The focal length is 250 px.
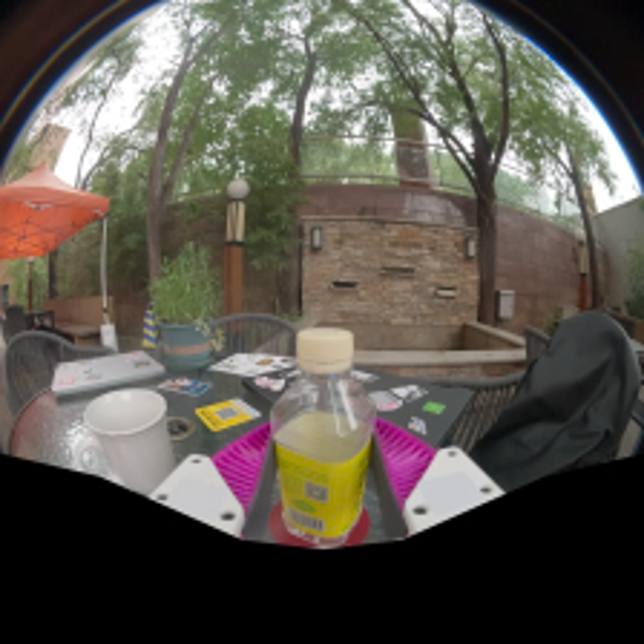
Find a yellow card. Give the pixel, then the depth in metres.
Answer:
(228,415), 0.360 metres

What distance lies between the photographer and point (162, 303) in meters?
0.530

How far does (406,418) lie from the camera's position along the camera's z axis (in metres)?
0.309

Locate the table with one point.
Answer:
[58, 438]

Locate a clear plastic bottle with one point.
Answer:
(323, 447)

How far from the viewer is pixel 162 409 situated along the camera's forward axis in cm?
18.6

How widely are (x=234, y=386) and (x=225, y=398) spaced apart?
0.173 feet

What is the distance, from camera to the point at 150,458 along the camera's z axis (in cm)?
15.3

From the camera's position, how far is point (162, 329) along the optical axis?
536 millimetres

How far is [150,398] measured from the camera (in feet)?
0.674

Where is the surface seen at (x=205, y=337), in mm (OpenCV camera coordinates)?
(-288, 42, 565)

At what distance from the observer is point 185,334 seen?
536 mm

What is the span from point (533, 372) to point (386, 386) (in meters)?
0.277

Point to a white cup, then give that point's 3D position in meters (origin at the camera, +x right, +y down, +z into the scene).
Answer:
[127,435], at (-0.158, 0.093, 0.137)

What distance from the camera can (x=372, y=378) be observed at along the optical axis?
468 millimetres

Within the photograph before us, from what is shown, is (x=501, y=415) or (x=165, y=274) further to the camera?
(x=165, y=274)

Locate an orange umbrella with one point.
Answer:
(41, 217)

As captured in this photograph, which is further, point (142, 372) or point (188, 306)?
point (188, 306)

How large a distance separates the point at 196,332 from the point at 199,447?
33.9 cm

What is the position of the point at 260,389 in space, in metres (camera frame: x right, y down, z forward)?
(-0.112, 0.121, 0.422)

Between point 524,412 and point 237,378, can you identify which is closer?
point 524,412

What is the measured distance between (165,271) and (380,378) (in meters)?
0.568

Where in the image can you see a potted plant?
[185, 300]
